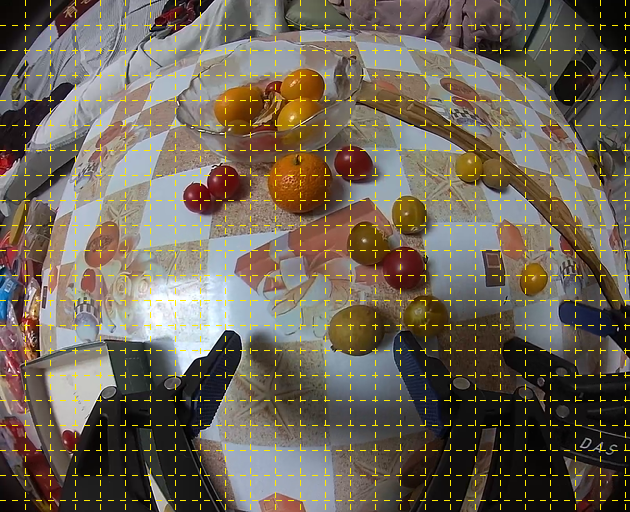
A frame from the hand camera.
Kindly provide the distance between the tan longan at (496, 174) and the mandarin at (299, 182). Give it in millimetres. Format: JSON {"answer_mm": 145}
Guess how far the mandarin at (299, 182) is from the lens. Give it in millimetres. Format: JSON {"answer_mm": 121}
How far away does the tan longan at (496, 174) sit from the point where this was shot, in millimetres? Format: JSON {"answer_mm": 134}
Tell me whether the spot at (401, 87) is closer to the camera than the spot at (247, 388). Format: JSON {"answer": false}
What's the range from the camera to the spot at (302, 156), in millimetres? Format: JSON {"answer_mm": 124}
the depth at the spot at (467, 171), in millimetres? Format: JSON {"answer_mm": 142}
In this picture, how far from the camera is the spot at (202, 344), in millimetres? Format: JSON {"answer_mm": 127}
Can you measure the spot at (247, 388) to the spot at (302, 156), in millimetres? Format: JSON {"answer_mm": 133}
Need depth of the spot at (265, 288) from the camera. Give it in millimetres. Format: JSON {"answer_mm": 135}
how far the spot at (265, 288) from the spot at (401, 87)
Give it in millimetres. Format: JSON {"answer_mm": 225}
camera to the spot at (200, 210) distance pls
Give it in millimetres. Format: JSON {"answer_mm": 141}
